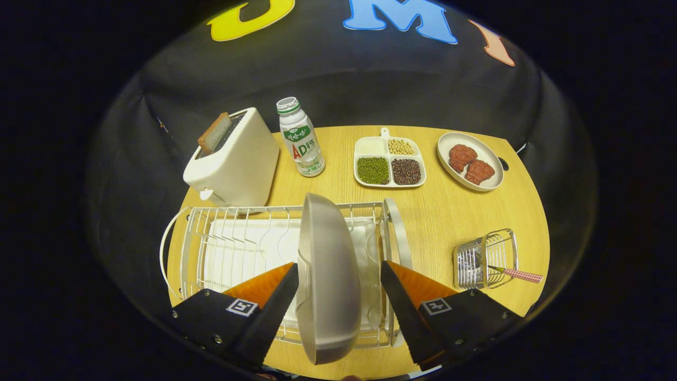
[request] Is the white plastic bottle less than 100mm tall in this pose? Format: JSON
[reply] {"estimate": false}
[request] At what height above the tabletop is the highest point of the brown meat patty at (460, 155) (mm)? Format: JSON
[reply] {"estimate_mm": 27}
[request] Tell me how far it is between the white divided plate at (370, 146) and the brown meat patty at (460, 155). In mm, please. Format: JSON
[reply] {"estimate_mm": 239}
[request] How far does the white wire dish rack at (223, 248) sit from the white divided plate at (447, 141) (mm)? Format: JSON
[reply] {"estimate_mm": 632}
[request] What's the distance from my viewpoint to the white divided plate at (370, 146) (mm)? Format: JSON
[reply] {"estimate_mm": 399}
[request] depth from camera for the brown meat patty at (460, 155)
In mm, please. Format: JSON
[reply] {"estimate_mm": 357}
